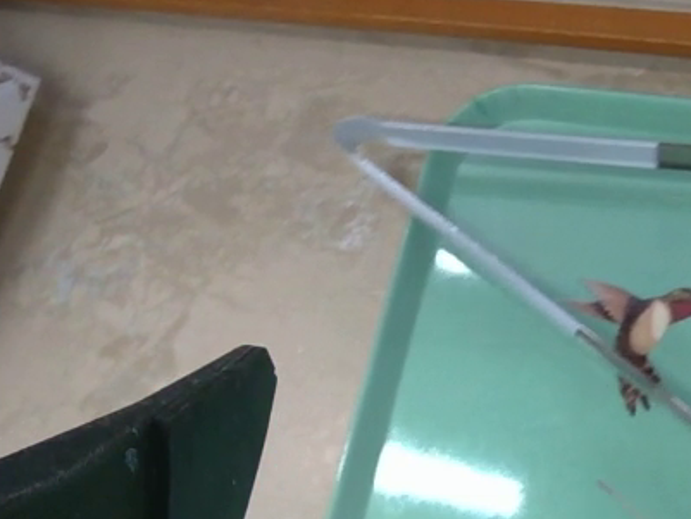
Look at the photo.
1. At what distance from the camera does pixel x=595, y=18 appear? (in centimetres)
about 34.1 centimetres
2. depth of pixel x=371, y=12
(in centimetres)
about 39.6 centimetres
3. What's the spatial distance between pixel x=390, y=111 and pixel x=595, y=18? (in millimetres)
about 114 millimetres
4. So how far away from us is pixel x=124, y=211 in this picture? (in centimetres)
about 44.1 centimetres
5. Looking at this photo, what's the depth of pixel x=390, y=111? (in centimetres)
about 39.5 centimetres
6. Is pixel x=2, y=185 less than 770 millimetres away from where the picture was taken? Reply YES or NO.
YES
